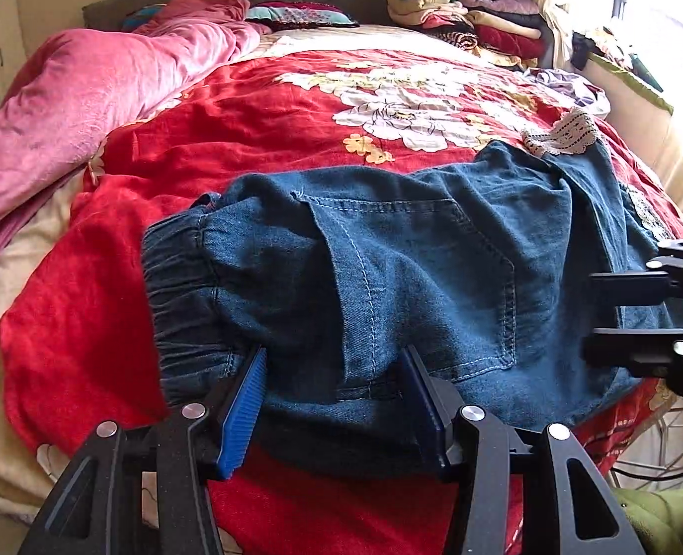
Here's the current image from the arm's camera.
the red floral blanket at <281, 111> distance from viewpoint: 0.278 metres.
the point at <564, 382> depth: 0.123 metres.
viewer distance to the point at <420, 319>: 0.123 metres.
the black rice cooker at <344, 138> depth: Black rice cooker not found.
